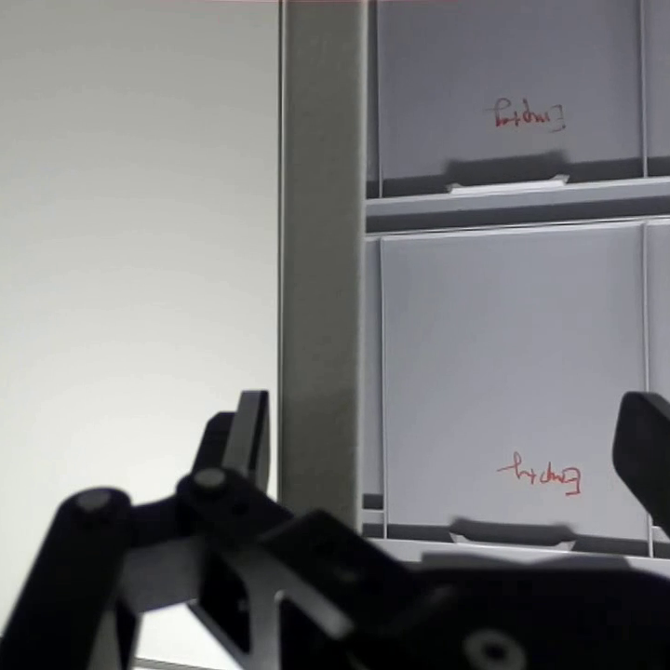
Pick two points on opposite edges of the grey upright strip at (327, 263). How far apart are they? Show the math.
Physical span ≈ 1.8 cm
Endpoints: (280, 262), (364, 264)
Apparent span = √((364 - 280)² + (264 - 262)²) = 84 px
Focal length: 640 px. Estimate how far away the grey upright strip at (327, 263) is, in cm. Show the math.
Distance from the camera = focal length · physical span / apparent span = 640 · 1.8 / 84 = 13.7 cm
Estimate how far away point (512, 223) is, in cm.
73.8
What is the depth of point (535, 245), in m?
0.735
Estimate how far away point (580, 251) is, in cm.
72.2
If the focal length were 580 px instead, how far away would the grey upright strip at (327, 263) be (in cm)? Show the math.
Distance from the camera = focal length · physical span / apparent span = 580 · 1.8 / 84 = 12.4 cm
